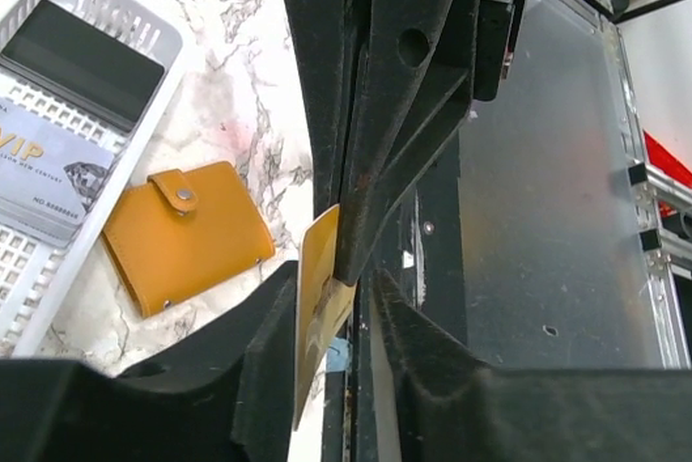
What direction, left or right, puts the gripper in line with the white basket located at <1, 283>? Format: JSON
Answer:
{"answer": "left"}
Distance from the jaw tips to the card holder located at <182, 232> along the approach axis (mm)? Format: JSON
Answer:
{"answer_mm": 130}
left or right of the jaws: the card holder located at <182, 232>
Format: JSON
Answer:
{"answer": "left"}
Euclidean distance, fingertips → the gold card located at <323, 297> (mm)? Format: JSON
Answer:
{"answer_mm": 11}
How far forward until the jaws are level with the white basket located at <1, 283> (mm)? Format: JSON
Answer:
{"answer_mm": 74}
